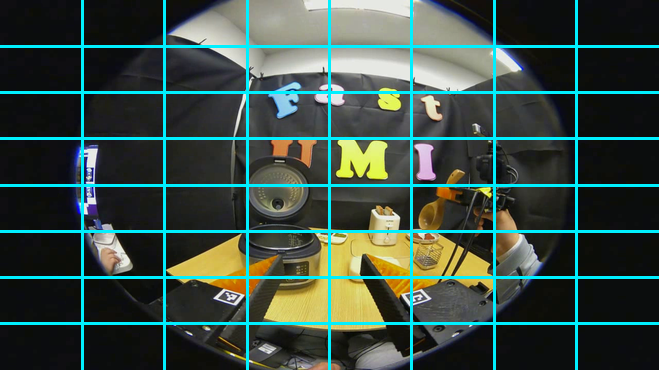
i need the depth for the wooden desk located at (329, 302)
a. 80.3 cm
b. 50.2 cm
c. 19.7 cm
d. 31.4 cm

d

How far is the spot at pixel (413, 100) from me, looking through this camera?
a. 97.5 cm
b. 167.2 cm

a

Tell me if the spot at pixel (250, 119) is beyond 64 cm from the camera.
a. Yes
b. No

a

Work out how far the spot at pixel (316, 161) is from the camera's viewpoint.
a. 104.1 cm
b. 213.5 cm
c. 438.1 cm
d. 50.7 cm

a

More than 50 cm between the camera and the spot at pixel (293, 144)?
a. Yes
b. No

a

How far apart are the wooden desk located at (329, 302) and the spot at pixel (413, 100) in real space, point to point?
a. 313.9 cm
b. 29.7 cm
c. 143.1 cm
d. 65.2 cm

c

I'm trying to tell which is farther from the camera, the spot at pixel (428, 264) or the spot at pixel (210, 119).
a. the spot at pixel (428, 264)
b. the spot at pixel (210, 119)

b

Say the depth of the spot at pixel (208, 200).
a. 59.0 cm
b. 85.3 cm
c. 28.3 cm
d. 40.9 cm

b

